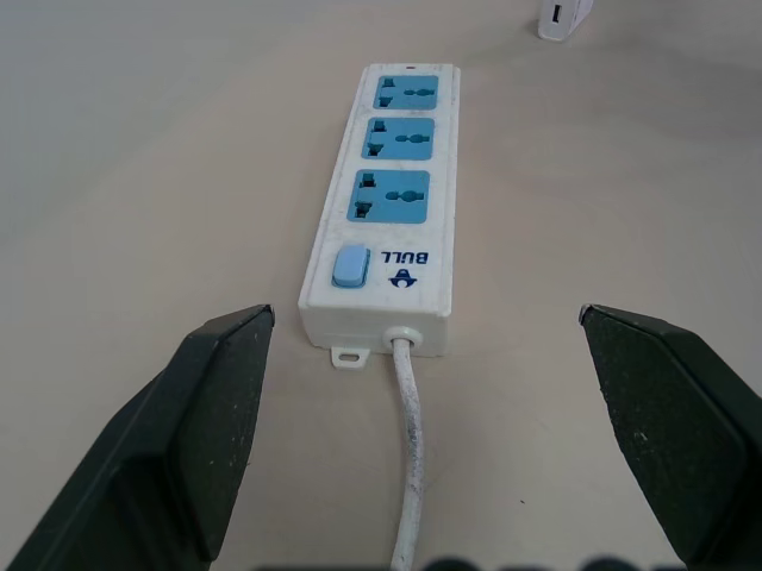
Tell me the distance from the viewpoint to the blue switch. A rough figure will do. Spell it out.
seventeen centimetres
